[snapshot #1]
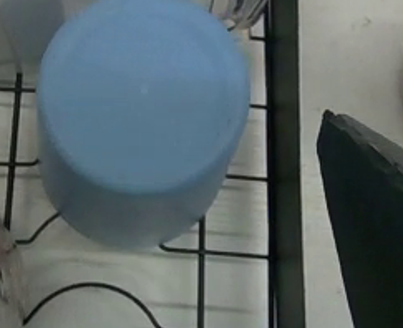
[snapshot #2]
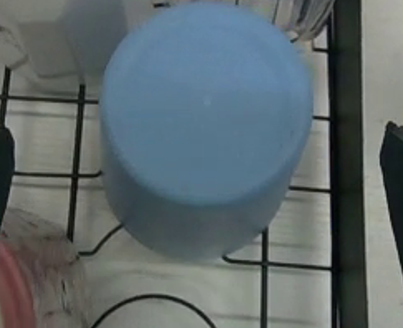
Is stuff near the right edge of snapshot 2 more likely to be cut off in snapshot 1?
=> No
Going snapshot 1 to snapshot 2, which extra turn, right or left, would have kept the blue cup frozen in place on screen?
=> Right
